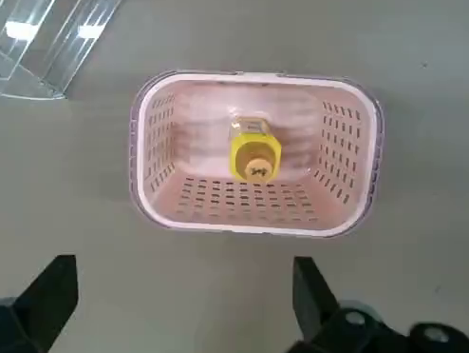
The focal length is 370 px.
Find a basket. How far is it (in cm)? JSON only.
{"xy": [150, 194], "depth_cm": 47.3}
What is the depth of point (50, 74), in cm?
60.6
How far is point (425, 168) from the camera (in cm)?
61.4
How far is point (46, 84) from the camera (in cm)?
60.8
